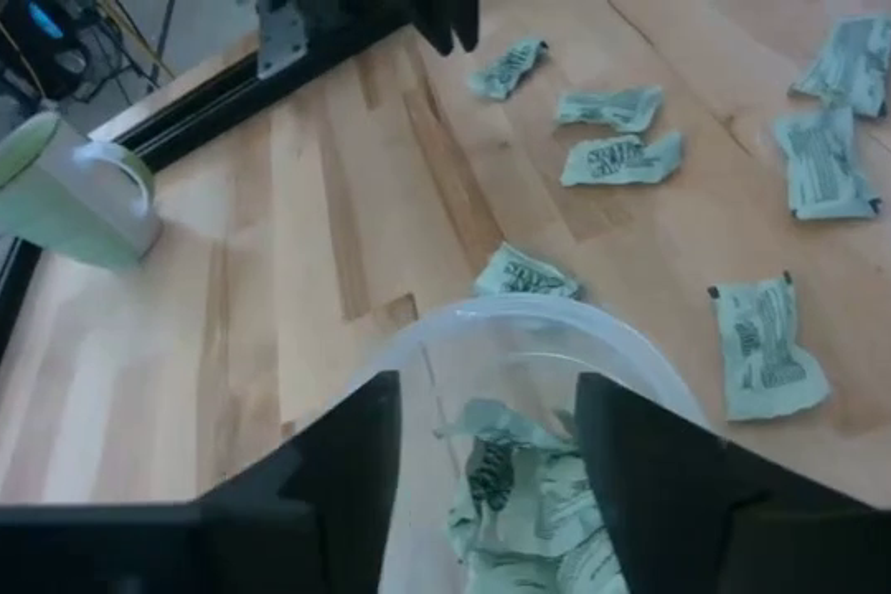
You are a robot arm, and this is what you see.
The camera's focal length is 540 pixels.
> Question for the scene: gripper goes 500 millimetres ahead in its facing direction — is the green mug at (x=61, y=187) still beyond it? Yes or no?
No
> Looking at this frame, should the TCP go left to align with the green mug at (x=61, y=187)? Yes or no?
Yes
